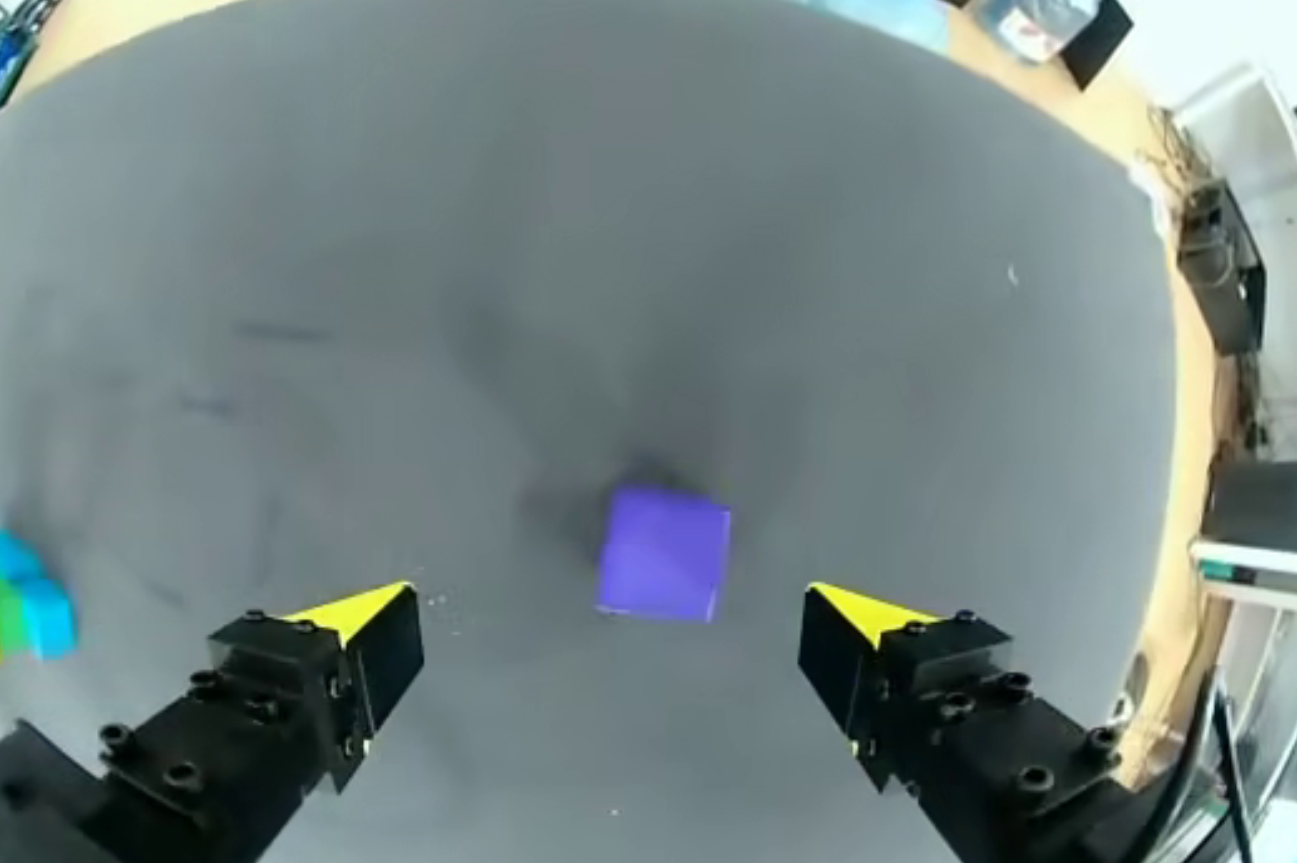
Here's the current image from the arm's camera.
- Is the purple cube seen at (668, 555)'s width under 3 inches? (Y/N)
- Y
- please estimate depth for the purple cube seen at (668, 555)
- It's 12.7 centimeters away.
